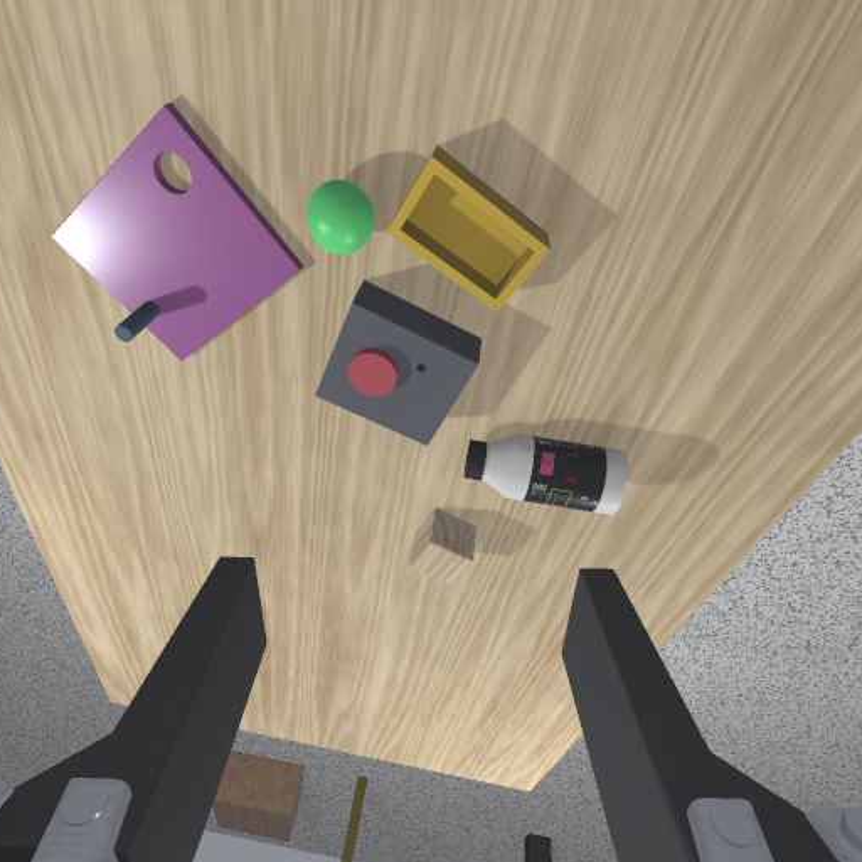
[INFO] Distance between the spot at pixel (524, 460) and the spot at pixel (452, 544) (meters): 0.12
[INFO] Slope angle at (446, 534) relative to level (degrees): 90
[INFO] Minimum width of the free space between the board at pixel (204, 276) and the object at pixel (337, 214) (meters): 0.03
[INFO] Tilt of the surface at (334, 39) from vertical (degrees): 90
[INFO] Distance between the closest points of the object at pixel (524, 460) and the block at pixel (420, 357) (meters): 0.03
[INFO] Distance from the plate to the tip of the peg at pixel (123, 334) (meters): 0.04
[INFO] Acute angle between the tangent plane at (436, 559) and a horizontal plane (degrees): 0
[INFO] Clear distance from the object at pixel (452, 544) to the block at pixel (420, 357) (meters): 0.10
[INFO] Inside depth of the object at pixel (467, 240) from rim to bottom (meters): 0.02
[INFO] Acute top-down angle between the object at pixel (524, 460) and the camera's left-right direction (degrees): 6
